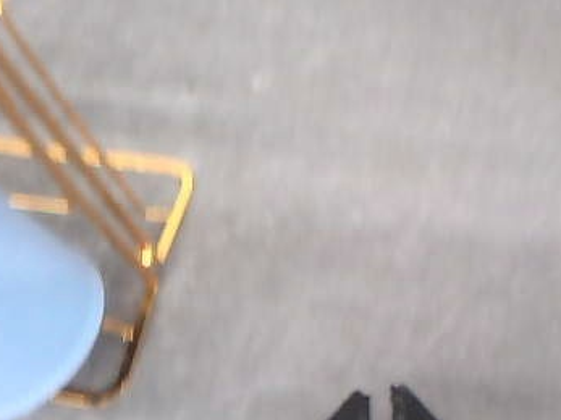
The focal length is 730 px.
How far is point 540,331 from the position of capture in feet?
1.06

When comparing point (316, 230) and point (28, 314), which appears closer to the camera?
point (28, 314)

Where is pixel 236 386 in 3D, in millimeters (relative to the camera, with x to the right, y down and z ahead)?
(-20, 81, 335)

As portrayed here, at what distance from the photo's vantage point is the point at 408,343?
0.33 meters

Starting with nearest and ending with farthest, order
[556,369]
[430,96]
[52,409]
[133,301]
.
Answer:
1. [556,369]
2. [52,409]
3. [133,301]
4. [430,96]

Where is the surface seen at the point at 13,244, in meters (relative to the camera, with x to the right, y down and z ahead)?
(-0.095, 0.013, 0.280)

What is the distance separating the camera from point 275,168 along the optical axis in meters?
0.40

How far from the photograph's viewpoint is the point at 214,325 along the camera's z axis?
1.159 feet

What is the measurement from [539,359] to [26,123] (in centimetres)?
22.9

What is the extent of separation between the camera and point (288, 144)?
403 millimetres

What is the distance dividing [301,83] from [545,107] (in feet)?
0.45

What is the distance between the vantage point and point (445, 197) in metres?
0.37

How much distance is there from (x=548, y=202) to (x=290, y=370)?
0.505 feet

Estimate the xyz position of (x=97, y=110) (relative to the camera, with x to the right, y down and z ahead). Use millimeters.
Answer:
(-102, -56, 437)

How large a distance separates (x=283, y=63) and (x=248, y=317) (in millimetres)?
160

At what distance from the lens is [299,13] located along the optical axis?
17.86 inches

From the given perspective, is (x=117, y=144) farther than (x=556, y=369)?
Yes

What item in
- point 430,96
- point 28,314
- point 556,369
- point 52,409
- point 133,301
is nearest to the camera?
point 28,314

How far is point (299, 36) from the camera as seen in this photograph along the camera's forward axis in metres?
0.44

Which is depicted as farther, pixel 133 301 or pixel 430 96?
pixel 430 96

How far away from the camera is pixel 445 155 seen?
382mm

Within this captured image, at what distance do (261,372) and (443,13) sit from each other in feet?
0.79

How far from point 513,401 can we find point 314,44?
0.782 feet
